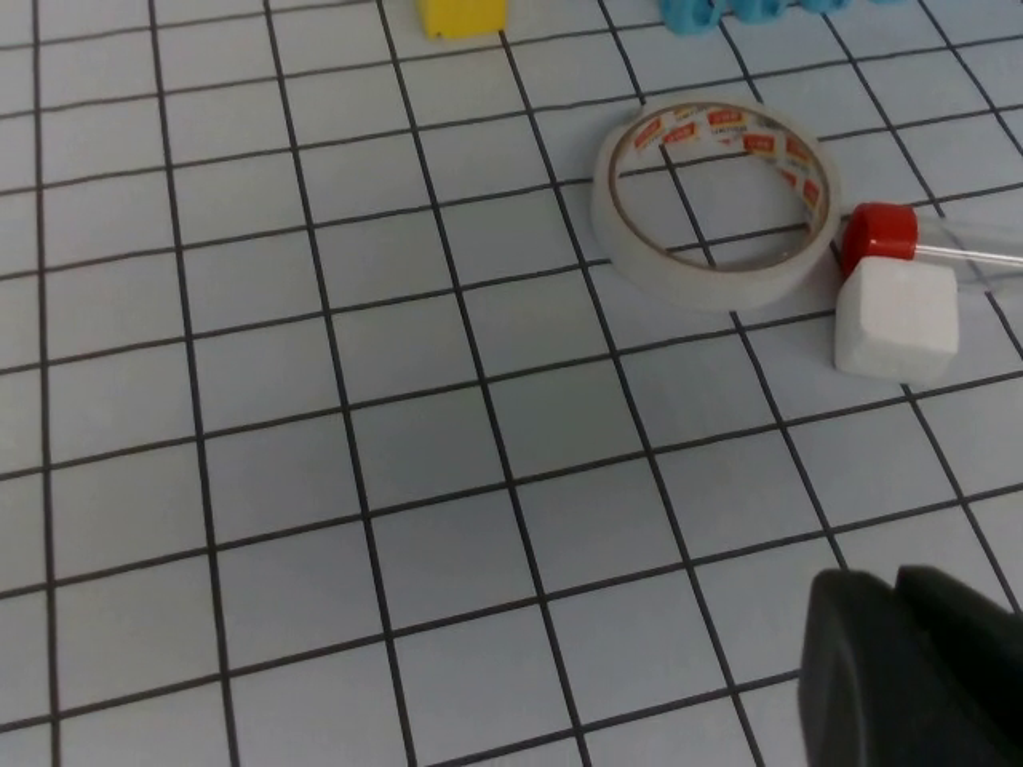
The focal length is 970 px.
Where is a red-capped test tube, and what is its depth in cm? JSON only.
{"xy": [982, 254], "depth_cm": 38.6}
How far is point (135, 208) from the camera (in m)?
0.389
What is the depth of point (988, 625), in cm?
9.7
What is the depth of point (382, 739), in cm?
29.1
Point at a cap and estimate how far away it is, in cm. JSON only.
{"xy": [883, 227], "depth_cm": 36.8}
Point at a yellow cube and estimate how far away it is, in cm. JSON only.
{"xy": [453, 24], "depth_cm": 44.2}
